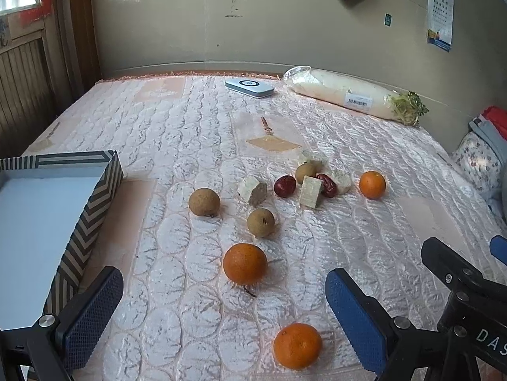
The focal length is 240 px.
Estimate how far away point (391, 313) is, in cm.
15.6
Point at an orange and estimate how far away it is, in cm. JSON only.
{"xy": [298, 341], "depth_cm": 12.9}
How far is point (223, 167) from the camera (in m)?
0.284
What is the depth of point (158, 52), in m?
0.664
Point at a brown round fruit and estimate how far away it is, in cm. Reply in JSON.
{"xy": [204, 201], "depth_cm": 21.6}
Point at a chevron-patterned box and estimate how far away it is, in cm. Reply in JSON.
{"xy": [14, 223], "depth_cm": 20.7}
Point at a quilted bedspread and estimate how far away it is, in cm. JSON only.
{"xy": [182, 377], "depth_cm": 12.9}
